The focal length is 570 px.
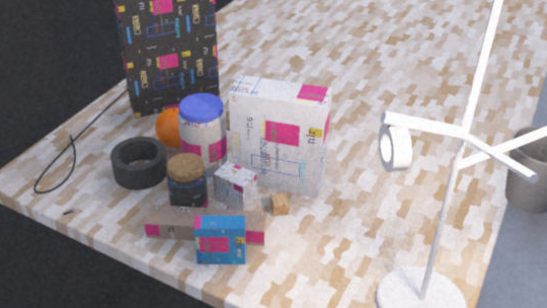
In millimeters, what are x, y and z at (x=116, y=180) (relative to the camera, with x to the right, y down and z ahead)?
(-294, 51, 1058)

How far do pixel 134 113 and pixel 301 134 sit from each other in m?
0.446

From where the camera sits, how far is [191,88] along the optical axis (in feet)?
4.092

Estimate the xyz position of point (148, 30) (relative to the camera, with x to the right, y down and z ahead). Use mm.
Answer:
(-251, -247, 1126)

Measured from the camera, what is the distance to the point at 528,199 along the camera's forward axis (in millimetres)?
780

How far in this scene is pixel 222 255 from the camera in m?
0.902

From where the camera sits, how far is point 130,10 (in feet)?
3.561

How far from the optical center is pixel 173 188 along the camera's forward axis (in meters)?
0.957

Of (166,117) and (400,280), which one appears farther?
(166,117)

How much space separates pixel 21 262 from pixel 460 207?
1.171 metres

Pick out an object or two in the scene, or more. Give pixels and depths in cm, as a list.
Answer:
- box (281, 133): 97.6 cm

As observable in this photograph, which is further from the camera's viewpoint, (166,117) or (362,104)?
(362,104)

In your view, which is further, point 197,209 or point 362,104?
point 362,104

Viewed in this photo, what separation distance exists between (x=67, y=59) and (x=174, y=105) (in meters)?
0.431

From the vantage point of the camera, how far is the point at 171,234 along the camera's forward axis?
37.24 inches

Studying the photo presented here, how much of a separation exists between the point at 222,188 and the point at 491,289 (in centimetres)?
137.1

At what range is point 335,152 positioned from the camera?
1.148 meters

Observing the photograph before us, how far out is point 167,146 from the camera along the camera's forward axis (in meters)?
1.127
